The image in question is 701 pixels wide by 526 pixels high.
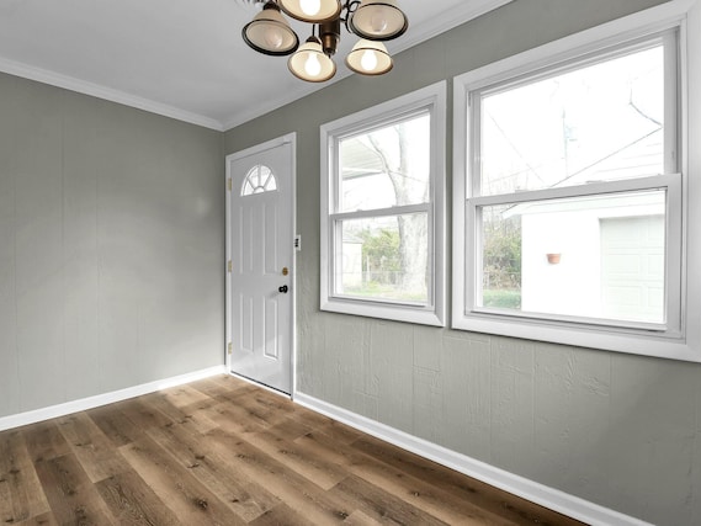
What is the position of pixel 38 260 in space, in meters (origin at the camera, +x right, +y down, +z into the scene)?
(-2.28, -0.02, 2.80)

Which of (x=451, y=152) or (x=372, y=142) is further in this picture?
(x=372, y=142)

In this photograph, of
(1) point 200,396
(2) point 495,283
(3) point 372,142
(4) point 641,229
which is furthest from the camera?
(1) point 200,396

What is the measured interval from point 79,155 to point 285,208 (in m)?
1.62

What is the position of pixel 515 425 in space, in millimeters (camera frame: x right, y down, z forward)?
(848, 833, 1876)

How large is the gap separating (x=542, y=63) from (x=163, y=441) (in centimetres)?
314

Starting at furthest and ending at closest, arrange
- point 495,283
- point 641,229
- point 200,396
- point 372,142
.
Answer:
point 200,396 → point 372,142 → point 495,283 → point 641,229

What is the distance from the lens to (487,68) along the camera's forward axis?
1955 mm

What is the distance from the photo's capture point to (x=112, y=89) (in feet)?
10.1

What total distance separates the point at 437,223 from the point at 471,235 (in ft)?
0.70

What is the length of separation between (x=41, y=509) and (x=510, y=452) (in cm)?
233

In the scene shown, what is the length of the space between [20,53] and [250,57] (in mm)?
1520

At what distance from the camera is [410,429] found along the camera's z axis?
7.60 ft

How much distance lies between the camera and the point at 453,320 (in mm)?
2091

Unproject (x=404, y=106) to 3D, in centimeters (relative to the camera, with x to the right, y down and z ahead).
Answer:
(34, -99, 233)

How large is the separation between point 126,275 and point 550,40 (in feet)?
11.3

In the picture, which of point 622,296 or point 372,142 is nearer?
point 622,296

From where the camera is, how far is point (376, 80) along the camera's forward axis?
2.50 metres

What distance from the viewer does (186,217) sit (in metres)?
3.60

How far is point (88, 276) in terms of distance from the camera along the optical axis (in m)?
3.03

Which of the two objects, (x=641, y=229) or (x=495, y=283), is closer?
(x=641, y=229)

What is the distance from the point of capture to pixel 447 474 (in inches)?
80.6

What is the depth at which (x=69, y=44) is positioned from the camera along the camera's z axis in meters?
2.46
